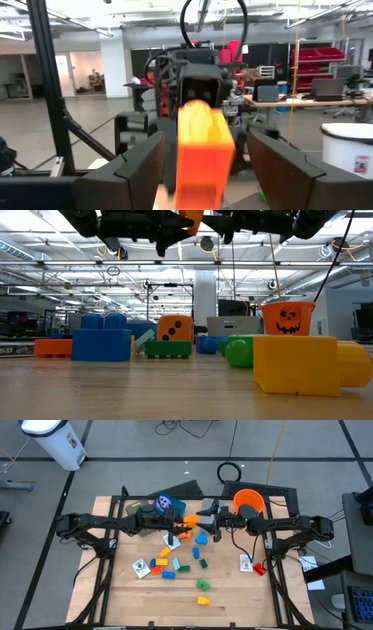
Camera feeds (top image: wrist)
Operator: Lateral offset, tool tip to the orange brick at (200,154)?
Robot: left by 0.3 cm
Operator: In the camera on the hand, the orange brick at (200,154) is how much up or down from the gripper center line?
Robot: down by 0.9 cm
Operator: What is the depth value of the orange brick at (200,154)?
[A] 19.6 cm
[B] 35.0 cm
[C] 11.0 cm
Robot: C
